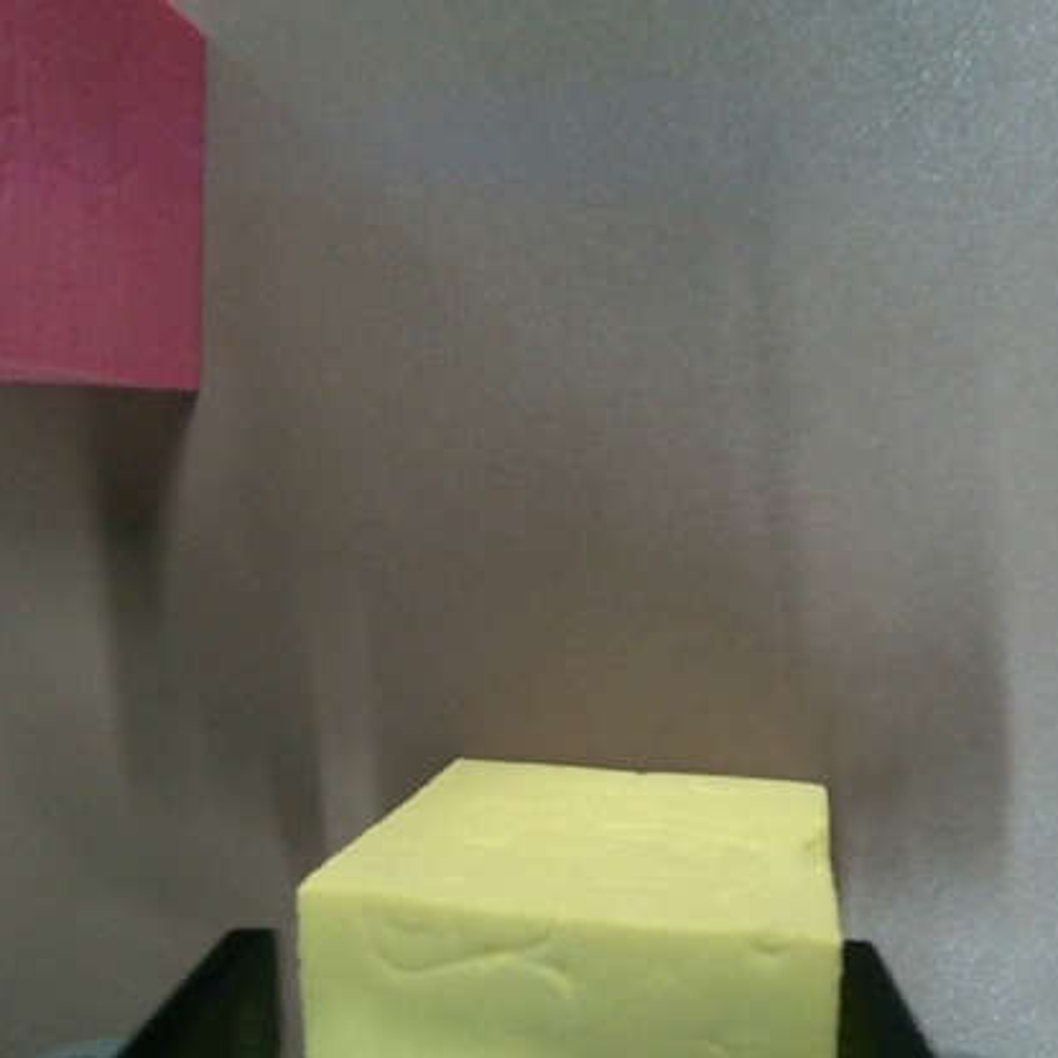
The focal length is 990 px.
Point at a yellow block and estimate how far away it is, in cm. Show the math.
Location: (569, 970)
Opposite edges: (302, 991), (837, 991)
Size in pixels = 837 - 302 = 535 px
True size: about 6.2 cm
Depth = focal length * true size / size in pixels = 990 * 6.2 / 535 = 11.5 cm
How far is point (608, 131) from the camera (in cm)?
15.4
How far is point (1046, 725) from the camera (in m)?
0.153
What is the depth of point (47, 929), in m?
0.192
